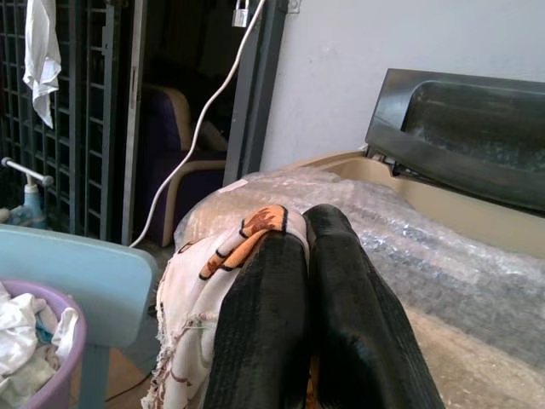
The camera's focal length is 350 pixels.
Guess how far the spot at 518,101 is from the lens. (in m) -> Roughly 0.502 m from the viewpoint.
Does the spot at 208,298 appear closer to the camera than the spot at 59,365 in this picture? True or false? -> True.
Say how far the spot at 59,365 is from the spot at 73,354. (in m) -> approx 0.032 m
